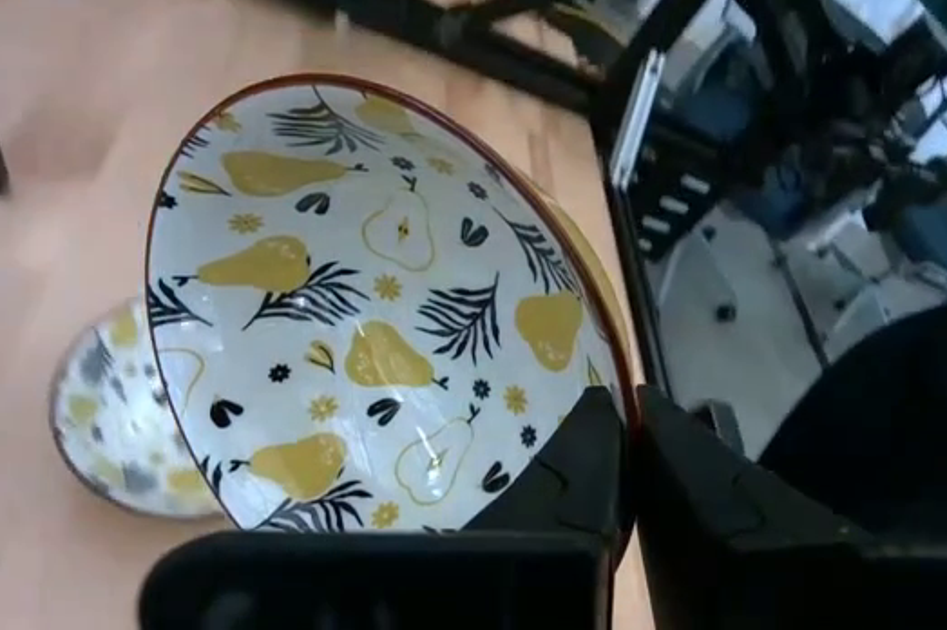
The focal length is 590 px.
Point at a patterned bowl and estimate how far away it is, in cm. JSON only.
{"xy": [122, 448], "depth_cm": 27.8}
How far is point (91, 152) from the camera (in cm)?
38.4
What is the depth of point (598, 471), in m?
0.071
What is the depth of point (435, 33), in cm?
64.5
